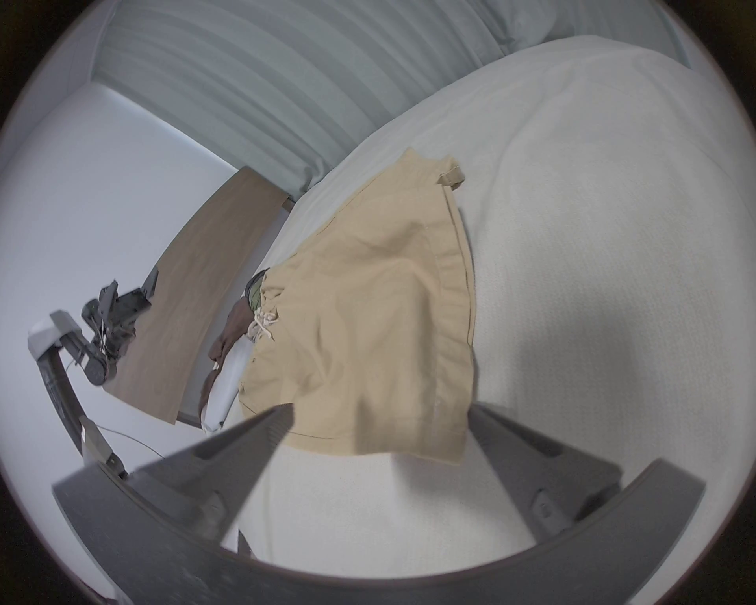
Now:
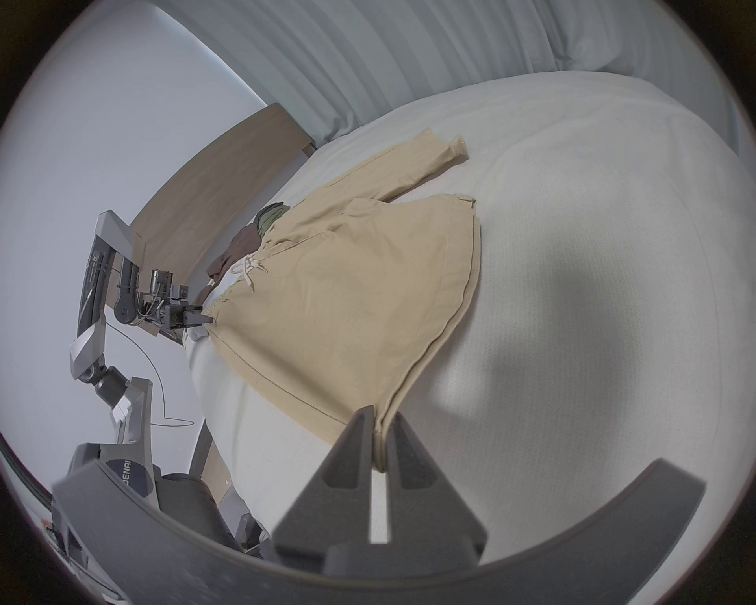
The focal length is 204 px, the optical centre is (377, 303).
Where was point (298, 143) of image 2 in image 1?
[276, 201]
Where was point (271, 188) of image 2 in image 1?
[259, 252]
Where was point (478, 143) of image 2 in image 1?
[465, 153]
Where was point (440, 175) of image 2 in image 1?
hidden
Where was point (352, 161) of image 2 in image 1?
[329, 209]
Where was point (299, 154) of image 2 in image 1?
[279, 211]
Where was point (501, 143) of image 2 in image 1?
[492, 146]
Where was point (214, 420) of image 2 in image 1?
[244, 528]
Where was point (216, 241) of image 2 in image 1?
[215, 316]
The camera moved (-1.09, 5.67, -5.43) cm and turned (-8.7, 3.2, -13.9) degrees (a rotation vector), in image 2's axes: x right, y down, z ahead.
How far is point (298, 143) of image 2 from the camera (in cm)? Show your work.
In image 1: (276, 201)
Lens distortion: too large to triangulate
Depth by eye ≈ 109.6 cm
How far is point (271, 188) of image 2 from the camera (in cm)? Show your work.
In image 1: (259, 252)
Lens distortion: too large to triangulate
Depth by eye ≈ 103.1 cm
